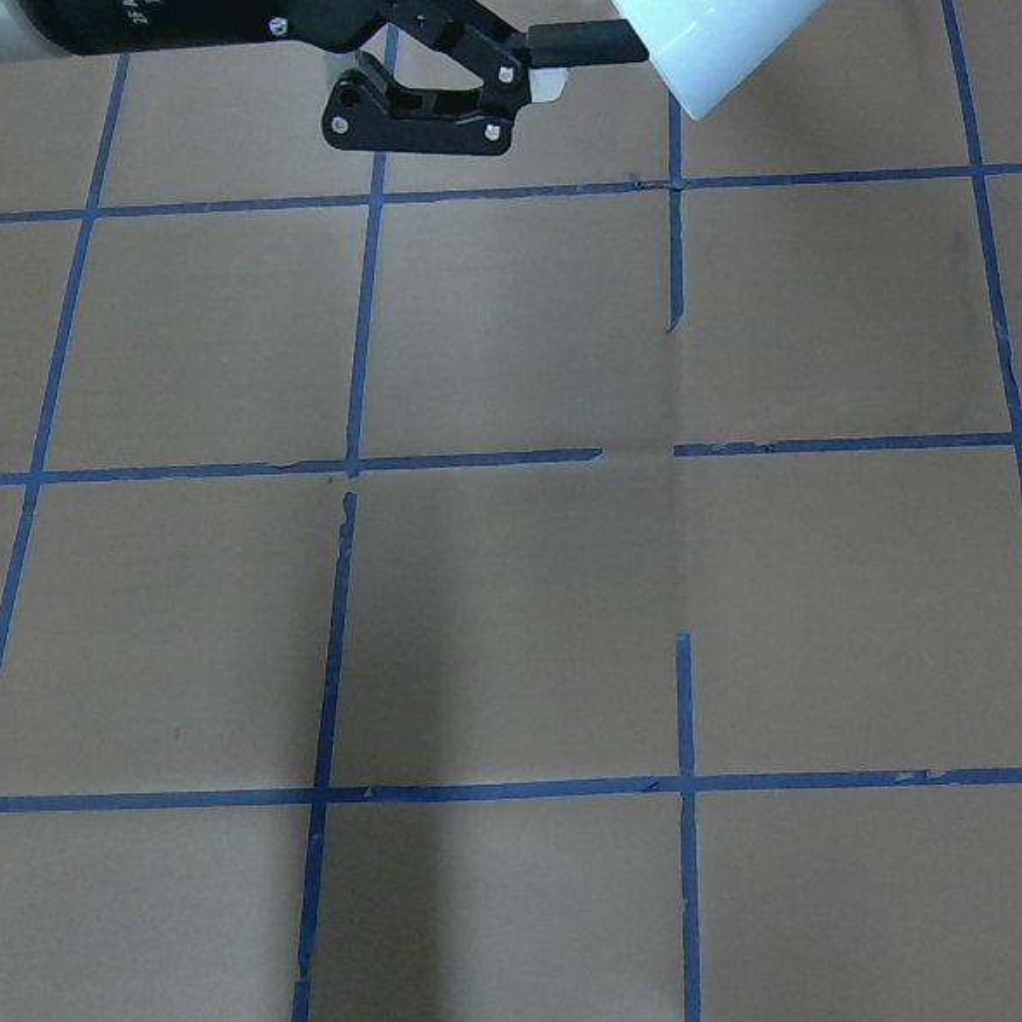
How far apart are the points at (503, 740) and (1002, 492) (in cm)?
38.8
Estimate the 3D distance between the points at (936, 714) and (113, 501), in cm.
60.9
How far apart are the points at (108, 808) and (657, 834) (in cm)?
36.4
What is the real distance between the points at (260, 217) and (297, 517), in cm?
27.6
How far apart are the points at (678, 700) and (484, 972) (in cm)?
20.6
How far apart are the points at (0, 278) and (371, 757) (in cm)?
52.2
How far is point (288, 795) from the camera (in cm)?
80.0
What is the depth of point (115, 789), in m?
0.802
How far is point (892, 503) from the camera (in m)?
0.859
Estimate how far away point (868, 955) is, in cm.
73.8
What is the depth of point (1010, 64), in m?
1.010
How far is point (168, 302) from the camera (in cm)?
96.1
